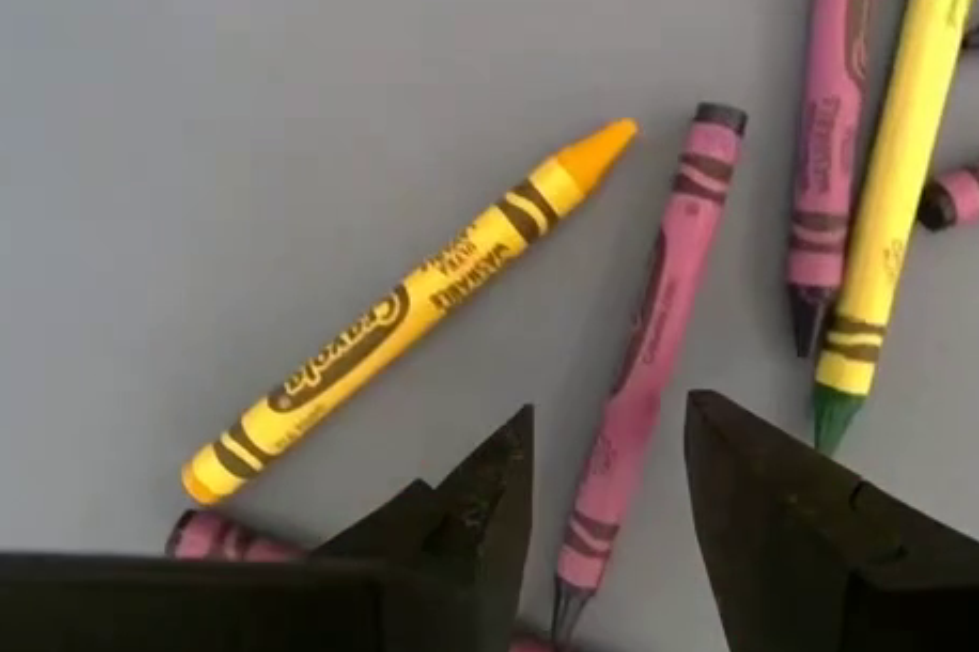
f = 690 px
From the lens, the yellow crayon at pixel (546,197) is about 10.7 cm away.
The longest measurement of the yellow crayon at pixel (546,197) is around 9.4 cm.
